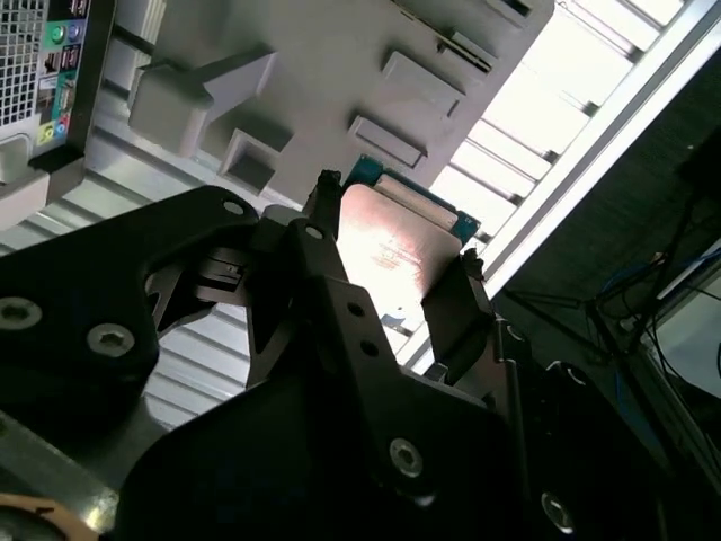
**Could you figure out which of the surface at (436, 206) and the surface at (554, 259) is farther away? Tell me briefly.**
Farther: the surface at (554, 259)

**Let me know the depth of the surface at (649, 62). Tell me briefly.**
Its depth is about 289 mm.

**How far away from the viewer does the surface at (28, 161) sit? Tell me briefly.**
The camera is 306 mm from the surface at (28, 161).

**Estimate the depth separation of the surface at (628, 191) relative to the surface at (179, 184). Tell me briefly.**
811 mm more distance.

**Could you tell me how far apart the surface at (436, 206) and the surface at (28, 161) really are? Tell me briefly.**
It comes to 308 mm.

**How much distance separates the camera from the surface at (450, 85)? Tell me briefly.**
The surface at (450, 85) sits about 295 mm away.

